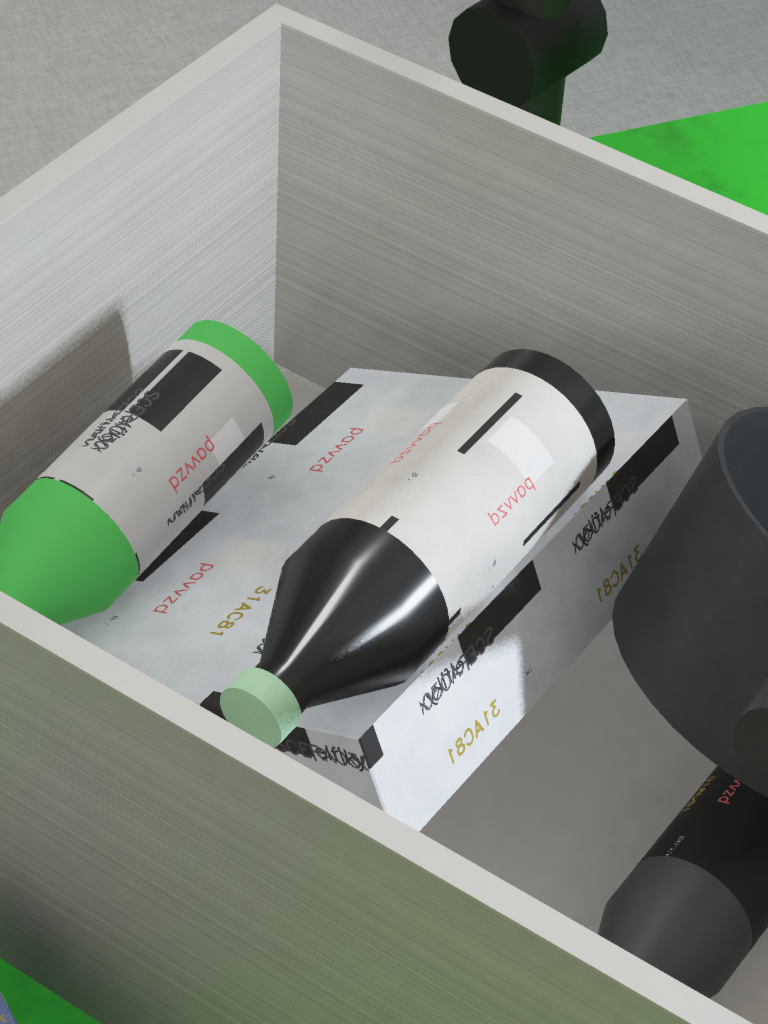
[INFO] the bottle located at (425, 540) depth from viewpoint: 101.1 cm
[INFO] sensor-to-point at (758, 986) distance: 109.5 cm
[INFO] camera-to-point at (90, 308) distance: 119.9 cm
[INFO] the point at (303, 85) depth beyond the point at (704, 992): 19.3 cm
